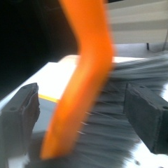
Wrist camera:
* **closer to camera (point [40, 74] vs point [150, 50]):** point [40, 74]
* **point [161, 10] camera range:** 122 cm
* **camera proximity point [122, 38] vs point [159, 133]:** point [159, 133]
